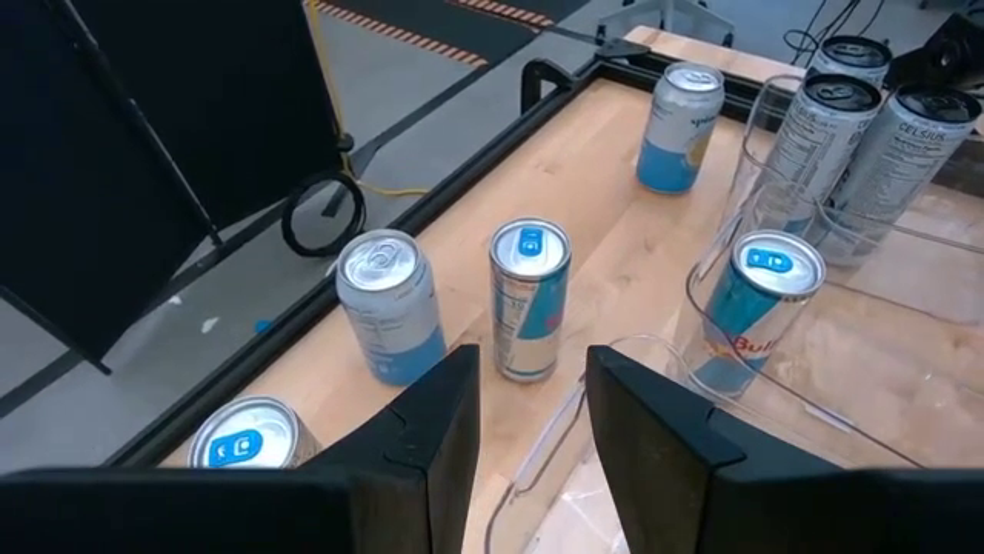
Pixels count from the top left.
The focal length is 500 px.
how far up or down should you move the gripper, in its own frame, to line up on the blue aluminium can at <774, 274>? down by 1.6 in
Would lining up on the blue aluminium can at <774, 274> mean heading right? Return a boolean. true
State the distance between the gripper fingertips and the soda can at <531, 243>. 8.4 in
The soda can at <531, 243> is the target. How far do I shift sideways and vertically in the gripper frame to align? right by 0.5 in / down by 1.2 in
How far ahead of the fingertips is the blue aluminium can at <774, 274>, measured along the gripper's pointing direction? 7.1 in
